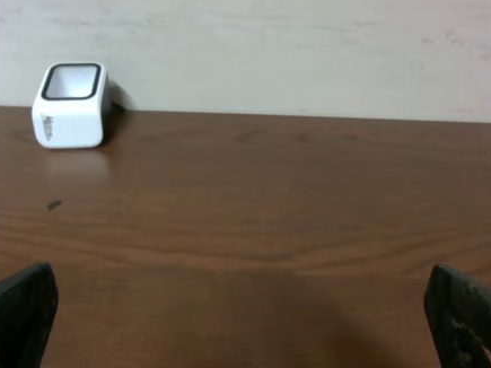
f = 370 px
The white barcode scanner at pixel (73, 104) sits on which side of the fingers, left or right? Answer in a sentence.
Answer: Compared with the jaws, the white barcode scanner at pixel (73, 104) is off to the left.
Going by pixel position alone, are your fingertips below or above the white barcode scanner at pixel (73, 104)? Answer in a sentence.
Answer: The fingertips appear below the white barcode scanner at pixel (73, 104) in the picture.
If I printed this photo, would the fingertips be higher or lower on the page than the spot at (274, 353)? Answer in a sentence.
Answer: The fingertips are higher in the photo.
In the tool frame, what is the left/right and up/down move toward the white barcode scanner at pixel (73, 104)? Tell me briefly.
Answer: It's 214 millimetres to the left and 56 millimetres down.
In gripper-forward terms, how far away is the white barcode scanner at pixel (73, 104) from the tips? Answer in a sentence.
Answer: Along where the gripper points, the separation between its tips and the white barcode scanner at pixel (73, 104) is 389 millimetres.
